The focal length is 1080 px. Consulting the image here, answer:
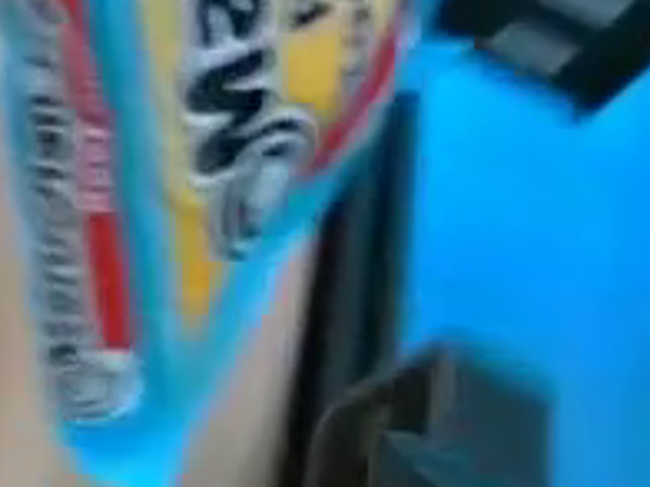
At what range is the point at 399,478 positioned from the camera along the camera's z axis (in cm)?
10.0

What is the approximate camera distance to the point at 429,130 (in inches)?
13.88

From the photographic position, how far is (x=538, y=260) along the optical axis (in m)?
1.688

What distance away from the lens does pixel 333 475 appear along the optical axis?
232mm

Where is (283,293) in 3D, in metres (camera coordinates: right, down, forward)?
(-0.012, 0.013, 0.290)

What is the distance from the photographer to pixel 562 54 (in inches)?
26.31

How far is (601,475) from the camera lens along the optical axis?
152.5 centimetres

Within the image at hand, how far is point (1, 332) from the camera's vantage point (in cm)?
23.7

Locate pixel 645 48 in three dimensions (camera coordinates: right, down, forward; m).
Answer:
(0.170, -0.108, 0.659)

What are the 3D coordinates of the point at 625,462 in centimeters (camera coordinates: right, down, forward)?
(38.6, 29.5, 156.2)

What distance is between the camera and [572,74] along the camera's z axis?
67.8 centimetres

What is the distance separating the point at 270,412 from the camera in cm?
26.7
